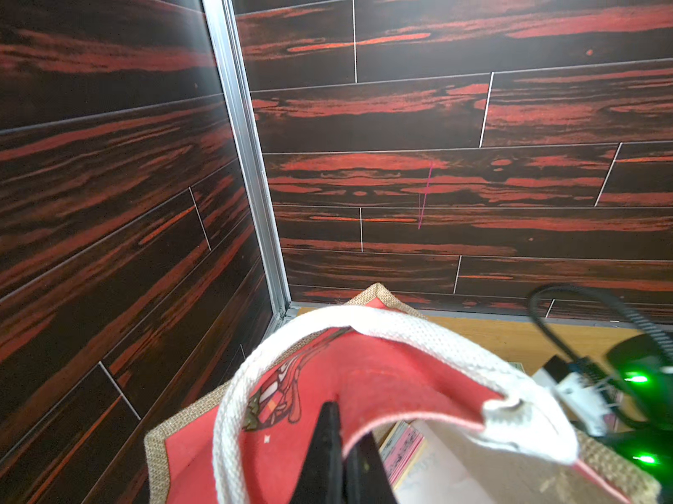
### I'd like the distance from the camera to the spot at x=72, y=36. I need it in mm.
281

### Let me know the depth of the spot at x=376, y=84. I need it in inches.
19.4

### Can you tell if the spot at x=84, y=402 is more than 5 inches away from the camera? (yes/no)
yes

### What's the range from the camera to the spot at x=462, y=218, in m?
0.588

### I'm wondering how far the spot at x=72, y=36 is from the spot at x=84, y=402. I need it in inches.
13.9

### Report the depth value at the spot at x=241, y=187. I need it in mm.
608

